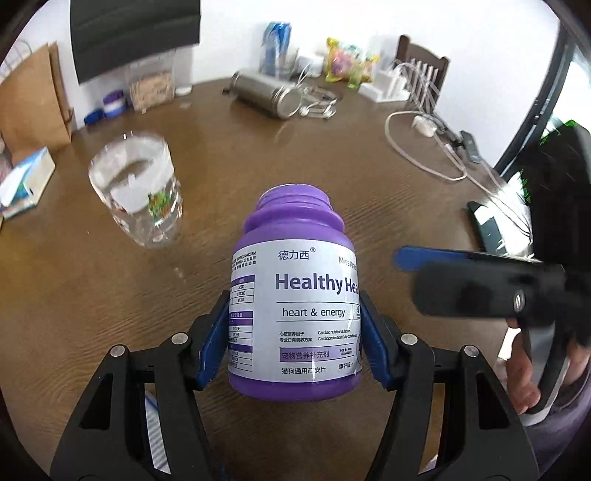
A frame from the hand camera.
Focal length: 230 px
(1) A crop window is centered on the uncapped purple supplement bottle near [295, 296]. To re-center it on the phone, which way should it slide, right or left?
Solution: Right
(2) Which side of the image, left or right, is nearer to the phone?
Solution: Right
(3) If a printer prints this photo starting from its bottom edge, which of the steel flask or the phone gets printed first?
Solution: The phone
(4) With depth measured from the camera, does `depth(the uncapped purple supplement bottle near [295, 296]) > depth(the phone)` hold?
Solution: No
